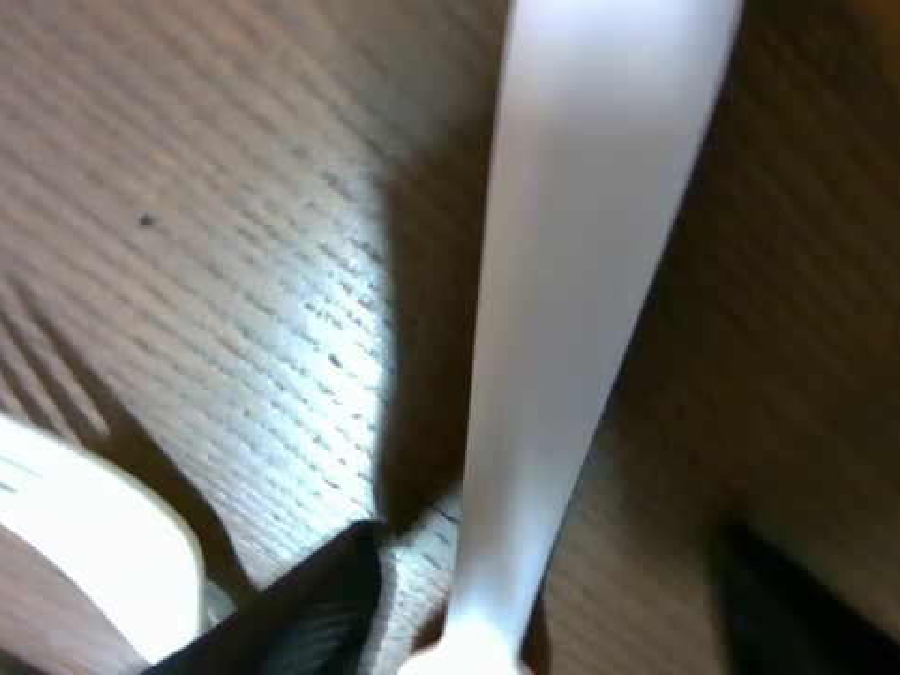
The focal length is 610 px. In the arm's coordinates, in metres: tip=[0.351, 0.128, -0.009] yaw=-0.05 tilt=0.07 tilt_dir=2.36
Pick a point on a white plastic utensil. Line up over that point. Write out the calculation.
White plastic utensil: at (615, 62)
Spot straight below the gripper: (536, 553)
Gap right in the image ≈ 0.008 m
Gap up in the image ≈ 0.071 m
Image right, in the arm's axes = (cos(yaw), sin(yaw)) = (cos(-0.05), sin(-0.05)) = (0.999, -0.050)
Image up, in the arm's axes = (-sin(yaw), cos(yaw)) = (0.050, 0.999)
Move = gap right * image right + gap up * image up = 0.008 * (0.999, -0.050) + 0.071 * (0.050, 0.999) = (0.012, 0.071) m
Goal = tip + move = (0.351, 0.128) + (0.012, 0.071) = (0.363, 0.199) m
Length of the move = sqrt(0.012^2 + 0.071^2) = 0.072 m
Lined up already (within 0.02 m)? 0.072 >= 0.02, so no
